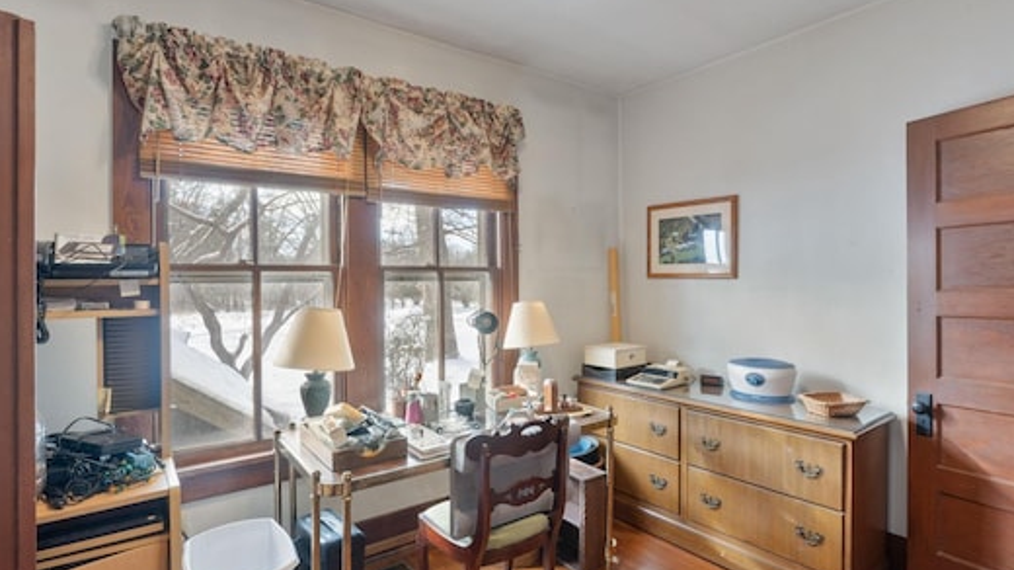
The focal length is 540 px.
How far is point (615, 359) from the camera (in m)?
3.25
